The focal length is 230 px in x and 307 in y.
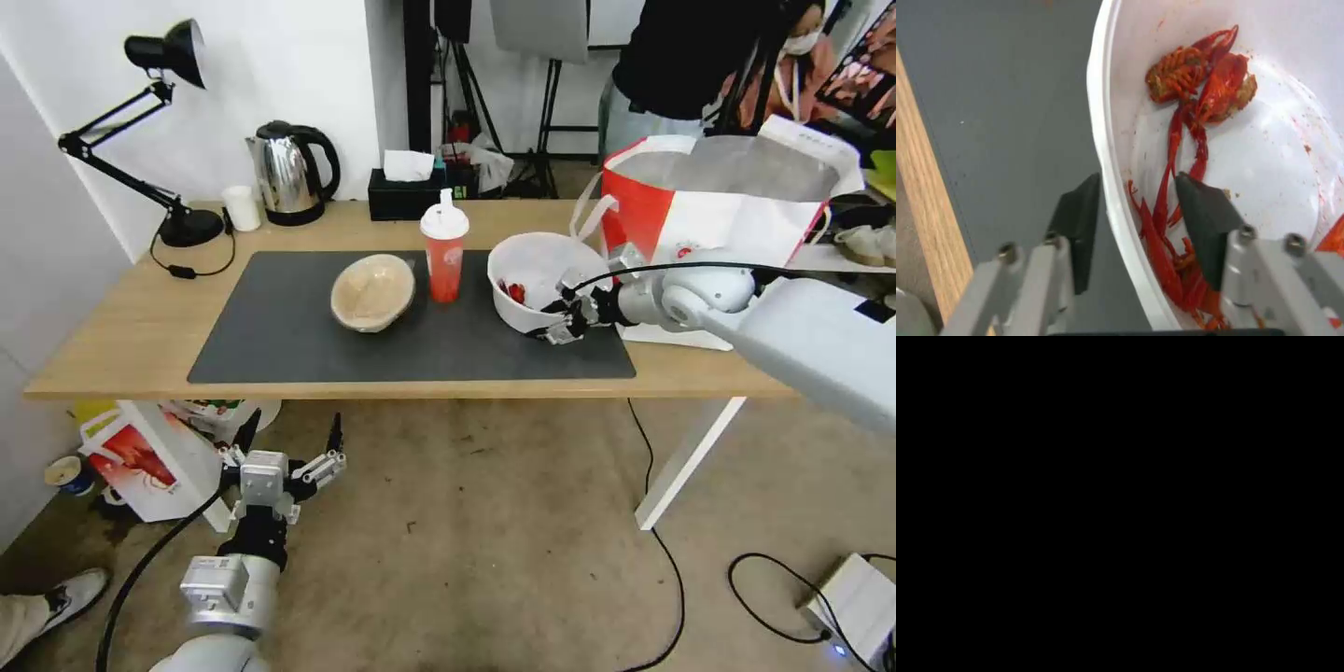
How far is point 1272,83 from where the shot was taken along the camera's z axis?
0.614ft

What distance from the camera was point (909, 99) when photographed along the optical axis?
0.163 meters

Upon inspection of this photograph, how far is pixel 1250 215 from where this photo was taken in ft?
0.530

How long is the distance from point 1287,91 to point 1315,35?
3.4 cm

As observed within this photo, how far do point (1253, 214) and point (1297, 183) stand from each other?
0.142ft

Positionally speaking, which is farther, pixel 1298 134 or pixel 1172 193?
pixel 1298 134

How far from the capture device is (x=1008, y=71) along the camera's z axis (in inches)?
7.15

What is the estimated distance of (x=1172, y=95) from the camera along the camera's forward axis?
0.167 metres

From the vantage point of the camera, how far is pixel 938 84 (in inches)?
6.70

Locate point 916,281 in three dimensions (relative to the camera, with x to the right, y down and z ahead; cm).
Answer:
(-12.1, 5.0, 13.3)

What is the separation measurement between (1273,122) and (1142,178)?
118 mm

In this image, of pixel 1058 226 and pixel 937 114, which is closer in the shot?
pixel 1058 226

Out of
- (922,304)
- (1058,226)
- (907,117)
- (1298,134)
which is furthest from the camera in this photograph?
(1298,134)

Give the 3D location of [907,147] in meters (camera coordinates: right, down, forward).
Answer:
(-0.145, -0.011, 0.152)

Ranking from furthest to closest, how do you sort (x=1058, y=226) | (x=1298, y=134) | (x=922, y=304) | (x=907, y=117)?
(x=1298, y=134)
(x=907, y=117)
(x=922, y=304)
(x=1058, y=226)

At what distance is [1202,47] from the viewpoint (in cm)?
18.1

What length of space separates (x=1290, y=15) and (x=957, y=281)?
271 mm

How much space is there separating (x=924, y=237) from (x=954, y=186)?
0.027 metres

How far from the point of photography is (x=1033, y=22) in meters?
0.201

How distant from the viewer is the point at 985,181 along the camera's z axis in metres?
0.152

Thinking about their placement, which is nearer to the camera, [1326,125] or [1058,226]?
[1058,226]

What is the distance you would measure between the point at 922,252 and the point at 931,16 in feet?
0.489

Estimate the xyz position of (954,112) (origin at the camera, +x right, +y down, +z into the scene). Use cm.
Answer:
(-12.2, -3.1, 16.4)
